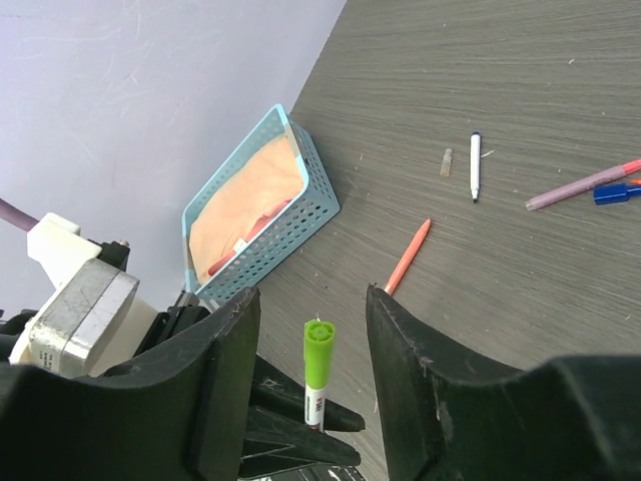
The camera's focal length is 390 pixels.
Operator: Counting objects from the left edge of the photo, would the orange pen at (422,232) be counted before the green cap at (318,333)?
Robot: no
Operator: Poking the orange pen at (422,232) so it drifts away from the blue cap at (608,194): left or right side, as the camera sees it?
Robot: right
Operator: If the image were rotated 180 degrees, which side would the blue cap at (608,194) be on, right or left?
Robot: left
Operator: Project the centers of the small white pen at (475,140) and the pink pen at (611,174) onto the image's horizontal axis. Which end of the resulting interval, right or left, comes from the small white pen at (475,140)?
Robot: left
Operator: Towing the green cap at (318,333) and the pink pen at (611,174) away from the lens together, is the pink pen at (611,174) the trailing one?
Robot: no
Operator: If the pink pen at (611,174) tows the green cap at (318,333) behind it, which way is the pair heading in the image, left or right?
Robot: right
